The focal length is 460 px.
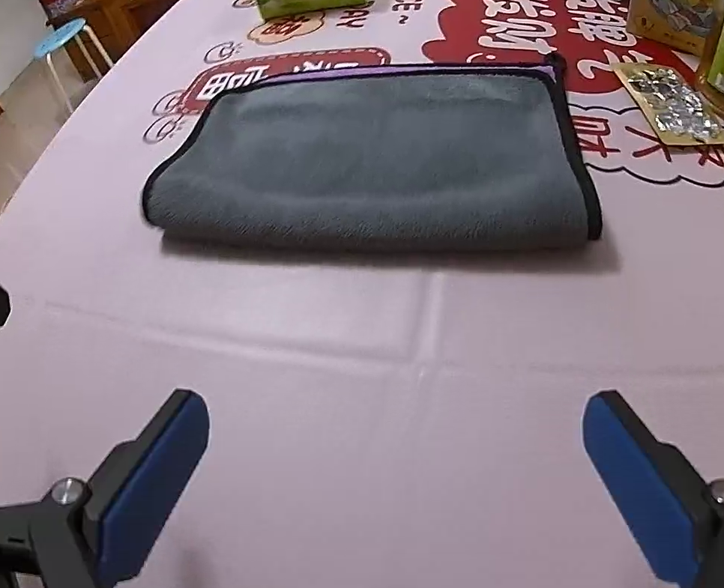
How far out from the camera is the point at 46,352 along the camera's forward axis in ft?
0.938

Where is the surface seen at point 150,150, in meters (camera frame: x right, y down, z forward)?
(-0.200, -0.129, 0.381)

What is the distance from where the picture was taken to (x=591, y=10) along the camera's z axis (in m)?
0.396

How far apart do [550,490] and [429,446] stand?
0.210 ft

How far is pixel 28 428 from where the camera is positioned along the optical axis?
0.256 meters

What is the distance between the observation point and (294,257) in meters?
0.287

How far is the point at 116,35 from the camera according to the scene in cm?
190.0

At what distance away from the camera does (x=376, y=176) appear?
293 mm

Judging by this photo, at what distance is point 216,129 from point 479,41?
0.259m

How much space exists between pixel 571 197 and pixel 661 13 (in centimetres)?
30.4

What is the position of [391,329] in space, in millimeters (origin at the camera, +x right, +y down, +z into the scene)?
(16, 19, 251)

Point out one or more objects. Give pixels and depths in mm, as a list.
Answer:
- foil blister pack [671, 105]: 290 mm

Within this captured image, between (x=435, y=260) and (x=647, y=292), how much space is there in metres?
0.129

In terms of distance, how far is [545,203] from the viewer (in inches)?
9.43

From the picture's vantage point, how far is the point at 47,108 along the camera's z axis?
216.4 centimetres

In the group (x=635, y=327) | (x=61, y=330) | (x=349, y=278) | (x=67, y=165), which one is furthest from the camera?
(x=67, y=165)

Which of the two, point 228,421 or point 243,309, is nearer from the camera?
point 228,421

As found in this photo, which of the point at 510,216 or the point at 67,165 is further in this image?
the point at 67,165
